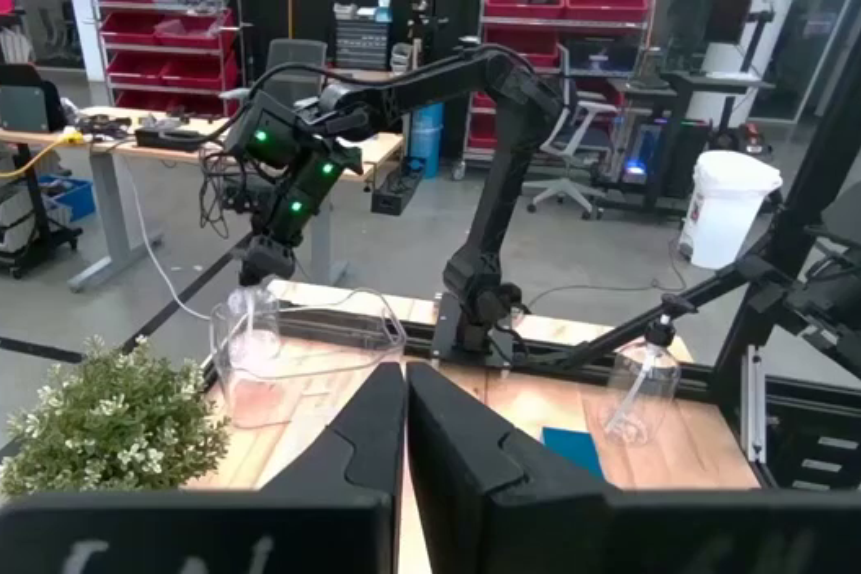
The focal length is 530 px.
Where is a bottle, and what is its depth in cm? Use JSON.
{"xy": [644, 369], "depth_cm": 66.4}
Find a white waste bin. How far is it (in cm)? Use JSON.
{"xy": [736, 180], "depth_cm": 287.1}
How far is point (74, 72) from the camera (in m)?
5.511
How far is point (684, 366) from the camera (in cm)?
81.0
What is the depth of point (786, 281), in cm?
64.0
